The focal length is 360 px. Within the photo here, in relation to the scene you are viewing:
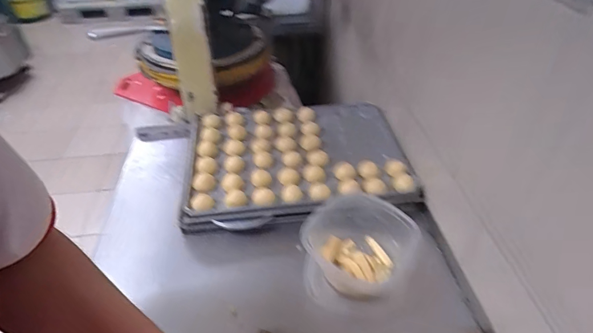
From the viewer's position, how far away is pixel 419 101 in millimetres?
1090

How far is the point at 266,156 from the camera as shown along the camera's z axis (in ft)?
2.557

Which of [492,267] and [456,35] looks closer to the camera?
[492,267]

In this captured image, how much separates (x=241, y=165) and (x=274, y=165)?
0.226ft

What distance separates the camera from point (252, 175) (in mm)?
727

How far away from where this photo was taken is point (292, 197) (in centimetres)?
69.7

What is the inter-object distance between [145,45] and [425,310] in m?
1.065

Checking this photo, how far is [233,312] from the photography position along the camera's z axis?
1.801 ft

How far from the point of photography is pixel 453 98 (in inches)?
36.36

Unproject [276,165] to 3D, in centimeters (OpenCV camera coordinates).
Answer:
(-4.3, -0.2, 76.6)

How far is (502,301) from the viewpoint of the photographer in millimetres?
507

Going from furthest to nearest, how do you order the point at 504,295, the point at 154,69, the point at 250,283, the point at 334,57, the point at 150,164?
the point at 334,57 > the point at 154,69 > the point at 150,164 > the point at 250,283 > the point at 504,295

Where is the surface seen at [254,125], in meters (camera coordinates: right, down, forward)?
(-0.101, -0.098, 0.865)

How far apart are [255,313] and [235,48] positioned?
0.991 meters

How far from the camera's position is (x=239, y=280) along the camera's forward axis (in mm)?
606

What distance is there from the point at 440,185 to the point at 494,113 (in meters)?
0.372

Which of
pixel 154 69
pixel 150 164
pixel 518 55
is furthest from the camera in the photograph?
pixel 154 69

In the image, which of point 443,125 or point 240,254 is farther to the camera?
point 443,125

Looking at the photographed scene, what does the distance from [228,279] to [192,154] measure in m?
0.301

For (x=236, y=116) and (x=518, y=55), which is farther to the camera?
(x=236, y=116)

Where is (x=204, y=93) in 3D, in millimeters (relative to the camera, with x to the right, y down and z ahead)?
(-240, -192, 954)

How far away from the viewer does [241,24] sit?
3.958 feet

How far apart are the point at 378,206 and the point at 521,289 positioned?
230mm
